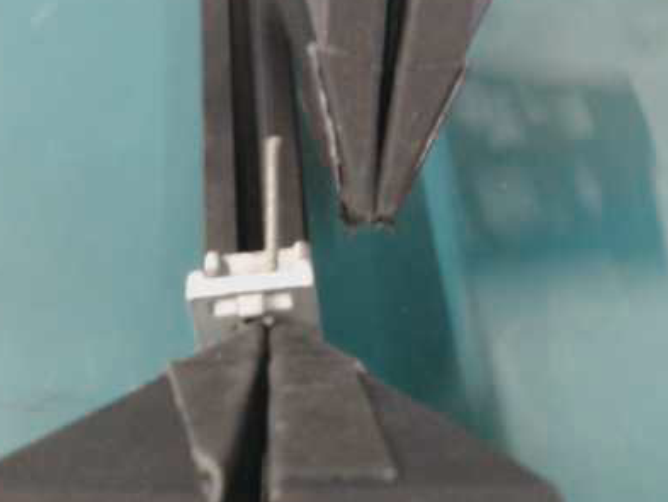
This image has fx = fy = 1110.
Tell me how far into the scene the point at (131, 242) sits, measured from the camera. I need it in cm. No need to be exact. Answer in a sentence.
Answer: Looking through the camera, the point at (131, 242) is about 25 cm away.
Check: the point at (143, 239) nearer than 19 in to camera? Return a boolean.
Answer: true
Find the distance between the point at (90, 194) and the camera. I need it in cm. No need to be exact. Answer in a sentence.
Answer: The point at (90, 194) has a depth from the camera of 26 cm.
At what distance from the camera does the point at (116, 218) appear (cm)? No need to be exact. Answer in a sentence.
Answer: The estimated depth of the point at (116, 218) from the camera is 26 cm.
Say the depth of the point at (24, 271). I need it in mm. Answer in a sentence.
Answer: The camera sees the point at (24, 271) at a depth of 249 mm.
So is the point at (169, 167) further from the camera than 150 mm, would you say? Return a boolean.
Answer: true
